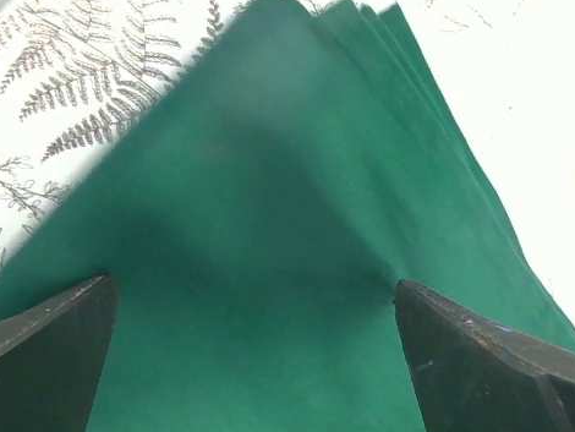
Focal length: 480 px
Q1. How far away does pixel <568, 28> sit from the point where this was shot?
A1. 25.0 centimetres

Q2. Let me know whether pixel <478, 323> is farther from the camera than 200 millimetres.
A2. No

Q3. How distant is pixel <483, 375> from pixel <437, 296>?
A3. 3.4 centimetres

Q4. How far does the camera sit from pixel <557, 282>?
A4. 28.0 centimetres

